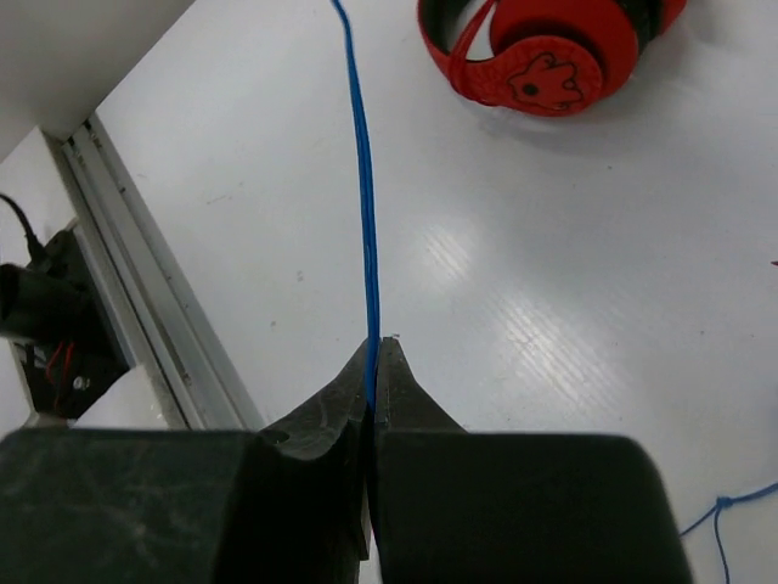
The left/right gap between the gripper fingers and the headphones measures 92 mm right.
Along the camera's viewing axis, the headphones is 249 mm out.
